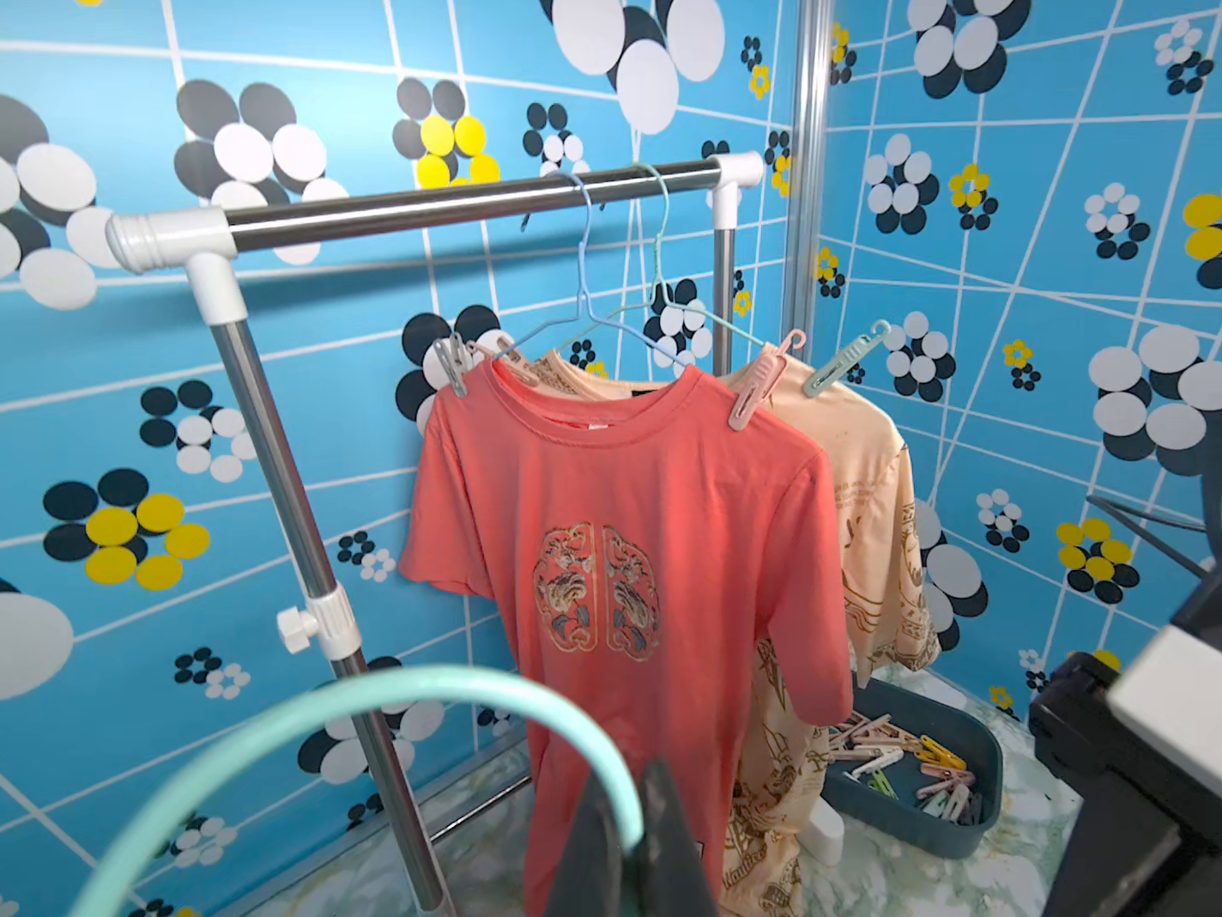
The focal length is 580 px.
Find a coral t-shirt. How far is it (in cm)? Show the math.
Pixel: (638, 528)
Edge pixels: (473, 372), (822, 725)
Span in pixels = sqrt((822 - 473)**2 + (725 - 372)**2) = 496 px
True span ~ 41.1 cm
Distance from the camera = focal length * true span / span in pixels = 580 * 41.1 / 496 = 48.1 cm
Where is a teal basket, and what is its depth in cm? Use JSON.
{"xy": [929, 718], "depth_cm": 74.3}
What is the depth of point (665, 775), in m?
0.087
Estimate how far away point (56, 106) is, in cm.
41.6
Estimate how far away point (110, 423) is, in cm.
48.1
